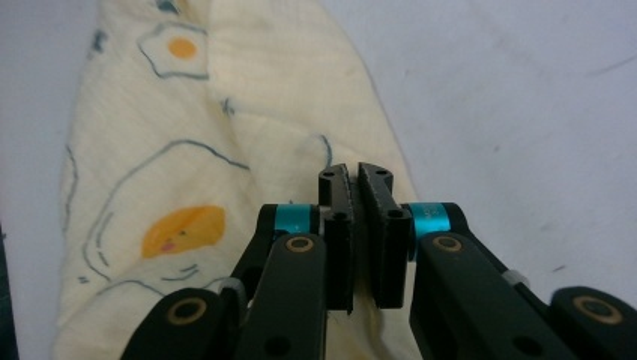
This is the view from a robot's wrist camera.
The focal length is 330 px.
**Question:** Please give distance of the point at 217,189 from the cloth @ 226,113. In metres, please. Round it. Number only.
**Answer:** 0.04

**Question:** Please give distance of the point at 18,341 from the point at 427,336. In metres, please. Round it. Number only.
**Answer:** 0.19

**Question:** Please give distance of the point at 38,140 from the point at 50,252. In metres, please. Round it. Number only.
**Answer:** 0.07

**Question:** Please give distance of the point at 600,63 from the point at 302,206. In metres, please. Round it. Number only.
**Answer:** 0.14

**Question:** Estimate the camera's range to the cloth @ 226,113. In metres, please. Round it. Number only.
**Answer:** 0.15

**Question:** The point at 600,63: less than 0.2 m from camera? (yes/no)
**Answer:** Yes.

**Question:** How far back from the lens is the point at 427,336? In metres, please. Round it. Number only.
**Answer:** 0.07

**Question:** Which is at less depth: the point at 302,206 or the point at 217,189?
**Answer:** point at 302,206

